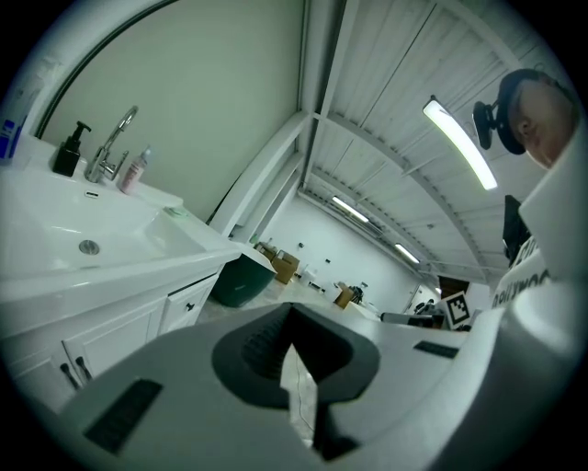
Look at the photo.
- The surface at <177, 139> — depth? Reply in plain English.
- In this image, the depth of the surface at <177, 139> is roughly 0.56 metres.
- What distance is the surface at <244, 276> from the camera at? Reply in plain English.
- The surface at <244, 276> is at a depth of 1.15 metres.
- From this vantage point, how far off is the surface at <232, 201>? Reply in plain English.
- The surface at <232, 201> appears at a camera distance of 1.47 metres.
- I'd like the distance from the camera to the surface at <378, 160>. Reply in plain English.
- The surface at <378, 160> appears at a camera distance of 1.98 metres.
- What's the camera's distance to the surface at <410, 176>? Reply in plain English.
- The depth of the surface at <410, 176> is 1.60 metres.
